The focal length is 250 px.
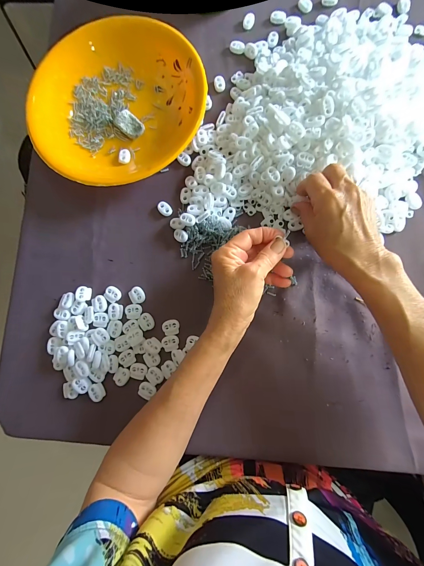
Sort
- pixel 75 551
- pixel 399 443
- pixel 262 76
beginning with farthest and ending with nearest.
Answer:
pixel 262 76 > pixel 399 443 > pixel 75 551

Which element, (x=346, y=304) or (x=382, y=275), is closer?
(x=382, y=275)

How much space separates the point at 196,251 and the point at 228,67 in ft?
0.928

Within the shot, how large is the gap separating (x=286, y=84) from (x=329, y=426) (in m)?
0.434

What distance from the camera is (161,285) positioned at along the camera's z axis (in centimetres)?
32.5

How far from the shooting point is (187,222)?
1.042 feet

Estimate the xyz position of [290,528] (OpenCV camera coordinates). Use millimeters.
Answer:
(62, 193, 193)

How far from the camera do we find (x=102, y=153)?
354 mm

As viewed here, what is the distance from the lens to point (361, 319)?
11.95 inches

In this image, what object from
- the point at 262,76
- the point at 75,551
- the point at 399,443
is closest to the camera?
the point at 75,551

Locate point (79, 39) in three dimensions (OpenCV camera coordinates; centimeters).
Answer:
(-18.8, -34.6, 34.8)

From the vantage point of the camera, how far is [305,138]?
297mm

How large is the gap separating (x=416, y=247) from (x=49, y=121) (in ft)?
1.729

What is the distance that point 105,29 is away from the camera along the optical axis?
34.8cm

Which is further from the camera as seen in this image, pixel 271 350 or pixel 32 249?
pixel 32 249

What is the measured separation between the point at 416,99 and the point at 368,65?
7.2cm

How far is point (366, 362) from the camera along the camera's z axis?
0.295 metres

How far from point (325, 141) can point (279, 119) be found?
6.1cm

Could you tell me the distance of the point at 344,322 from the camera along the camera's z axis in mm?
304

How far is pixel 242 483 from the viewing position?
9.68 inches

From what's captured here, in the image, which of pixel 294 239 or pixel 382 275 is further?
pixel 294 239

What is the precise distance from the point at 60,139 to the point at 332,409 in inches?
20.07

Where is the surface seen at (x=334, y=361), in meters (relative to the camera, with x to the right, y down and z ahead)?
(0.149, 0.095, 0.298)
